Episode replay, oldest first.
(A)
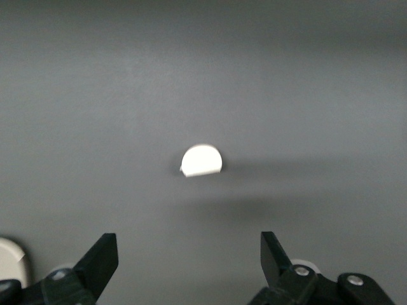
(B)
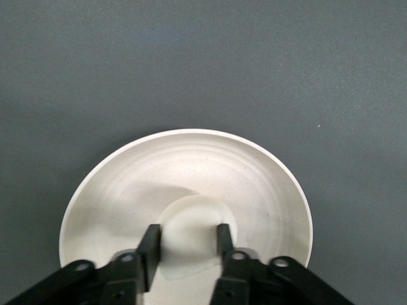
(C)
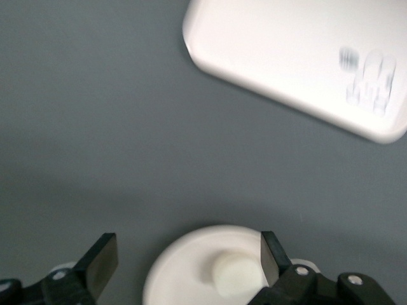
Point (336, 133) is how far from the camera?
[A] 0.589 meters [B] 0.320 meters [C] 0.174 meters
B
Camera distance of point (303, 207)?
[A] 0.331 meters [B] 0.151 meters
A
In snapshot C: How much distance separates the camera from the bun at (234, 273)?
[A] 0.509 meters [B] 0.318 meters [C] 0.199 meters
B
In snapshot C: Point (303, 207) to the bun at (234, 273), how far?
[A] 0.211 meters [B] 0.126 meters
B
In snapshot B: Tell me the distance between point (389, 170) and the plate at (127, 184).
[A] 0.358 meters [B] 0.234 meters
B
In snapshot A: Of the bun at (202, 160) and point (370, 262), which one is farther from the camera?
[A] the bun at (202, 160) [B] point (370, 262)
B
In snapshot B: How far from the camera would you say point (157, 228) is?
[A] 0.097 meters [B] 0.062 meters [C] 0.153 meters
C
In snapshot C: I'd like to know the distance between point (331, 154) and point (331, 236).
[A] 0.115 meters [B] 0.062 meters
A
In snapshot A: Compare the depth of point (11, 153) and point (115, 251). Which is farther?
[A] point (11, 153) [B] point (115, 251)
A
